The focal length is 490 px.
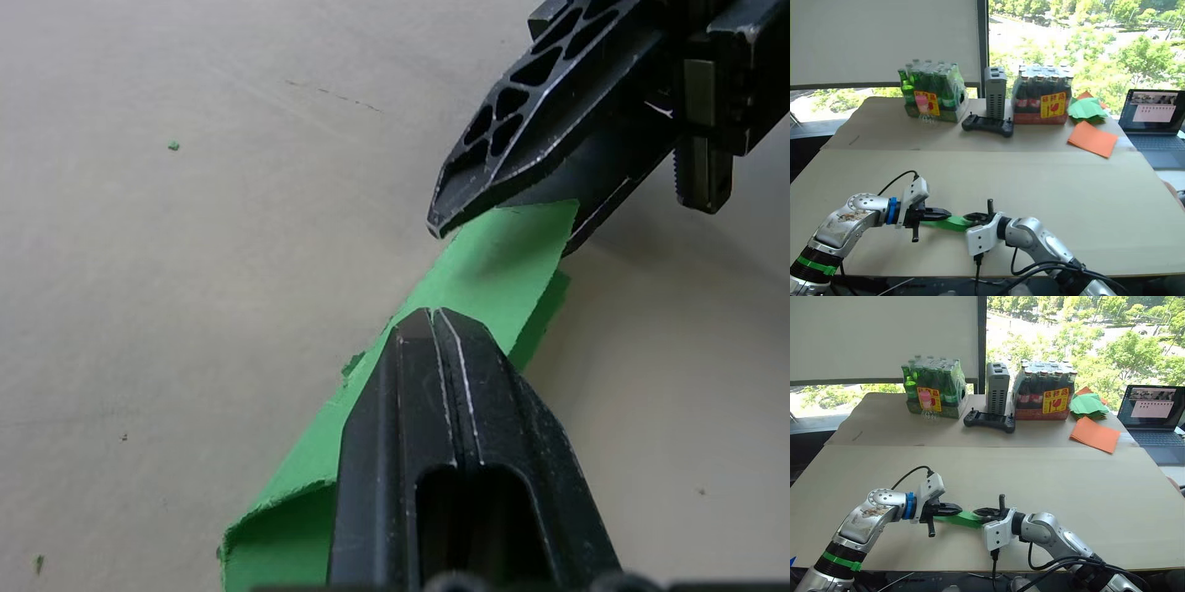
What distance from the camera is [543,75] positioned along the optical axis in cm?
12.3

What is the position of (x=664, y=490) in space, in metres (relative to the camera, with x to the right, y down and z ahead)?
(0.070, 0.051, 0.124)

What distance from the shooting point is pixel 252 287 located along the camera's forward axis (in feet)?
0.422

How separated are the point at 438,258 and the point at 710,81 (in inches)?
3.19

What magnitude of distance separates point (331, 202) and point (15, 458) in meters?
0.099

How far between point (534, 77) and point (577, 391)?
0.084m

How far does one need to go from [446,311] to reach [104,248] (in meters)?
0.094

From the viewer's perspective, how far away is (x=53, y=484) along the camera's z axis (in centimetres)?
10.0

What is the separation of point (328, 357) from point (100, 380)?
2.11 inches

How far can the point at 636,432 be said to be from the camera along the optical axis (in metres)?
0.130

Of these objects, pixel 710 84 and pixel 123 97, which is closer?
pixel 710 84

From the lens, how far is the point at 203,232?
0.134 m

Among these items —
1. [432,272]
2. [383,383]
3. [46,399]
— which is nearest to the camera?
[383,383]

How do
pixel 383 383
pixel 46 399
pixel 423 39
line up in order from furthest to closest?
pixel 423 39 → pixel 46 399 → pixel 383 383

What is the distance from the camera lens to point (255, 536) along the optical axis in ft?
0.310

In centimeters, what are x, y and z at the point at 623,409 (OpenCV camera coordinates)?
(6.3, 3.2, 13.2)

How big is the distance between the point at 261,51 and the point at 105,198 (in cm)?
7.9

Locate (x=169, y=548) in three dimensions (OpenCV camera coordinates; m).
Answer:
(-0.046, 0.052, 0.098)

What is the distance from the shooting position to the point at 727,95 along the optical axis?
0.114 metres

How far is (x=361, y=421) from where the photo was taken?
6.6 centimetres

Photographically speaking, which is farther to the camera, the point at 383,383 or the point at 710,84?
the point at 710,84

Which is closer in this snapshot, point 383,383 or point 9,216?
point 383,383

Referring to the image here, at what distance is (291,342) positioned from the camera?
0.125 m
